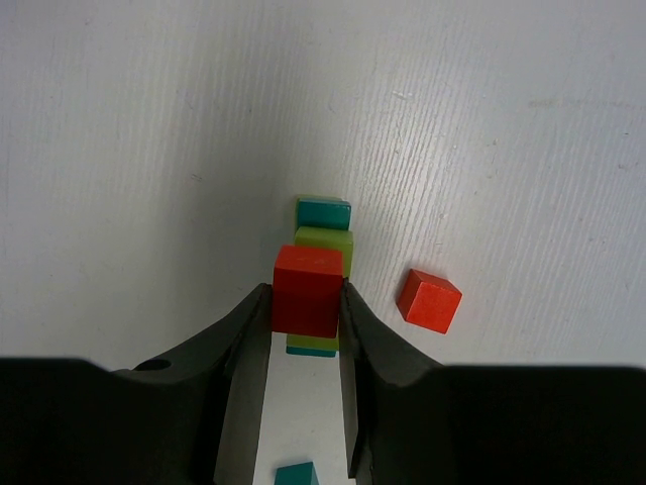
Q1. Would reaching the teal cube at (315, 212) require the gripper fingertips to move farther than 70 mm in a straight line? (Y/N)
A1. N

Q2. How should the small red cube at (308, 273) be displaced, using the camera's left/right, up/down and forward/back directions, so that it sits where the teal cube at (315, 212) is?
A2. right by 2 mm, up by 25 mm, forward by 44 mm

